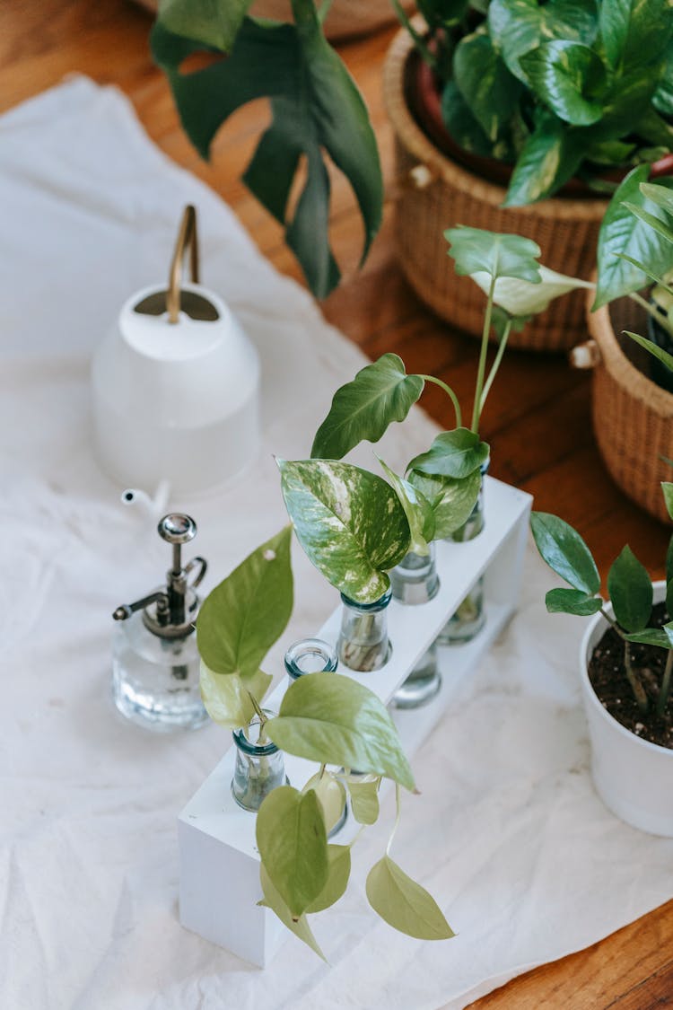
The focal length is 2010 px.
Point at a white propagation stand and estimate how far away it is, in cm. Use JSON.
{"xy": [408, 635], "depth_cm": 111.1}
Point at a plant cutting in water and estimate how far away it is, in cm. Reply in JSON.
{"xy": [309, 735], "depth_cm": 92.7}
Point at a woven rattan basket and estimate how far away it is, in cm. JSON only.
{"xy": [480, 212], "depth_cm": 133.3}
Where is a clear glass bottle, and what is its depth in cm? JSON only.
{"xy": [162, 644], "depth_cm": 117.9}
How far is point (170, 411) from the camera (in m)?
1.273
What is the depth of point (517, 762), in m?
1.209
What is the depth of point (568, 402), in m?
1.407
